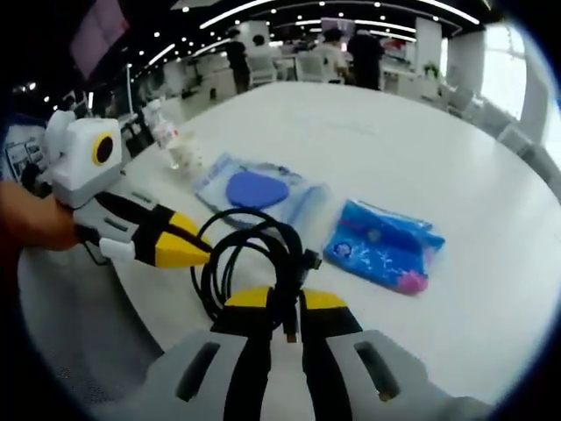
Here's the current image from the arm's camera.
Operator: Report the depth value at the white table near column 438, row 157.
Robot: 31.9 cm
Operator: Need the closer of the point at column 196, row 262 and the blue crinkled packet near column 381, row 245 to the camera.
Robot: the point at column 196, row 262
Operator: Is the point at column 414, row 305 less than 8.7 cm away from where the picture was taken? True or false?
Robot: false
Operator: What's the front-to-back distance from the point at column 337, row 70 to the point at column 210, row 65, relative to the camera?
Robot: 183.1 cm
Operator: Let me know the depth of the point at column 436, row 276.
Robot: 15.9 cm
